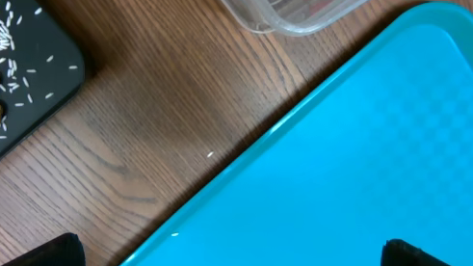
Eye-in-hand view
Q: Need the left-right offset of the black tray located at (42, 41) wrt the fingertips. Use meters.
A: 0.139 meters left
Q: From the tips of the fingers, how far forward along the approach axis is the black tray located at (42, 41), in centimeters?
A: Approx. 16.4 centimeters
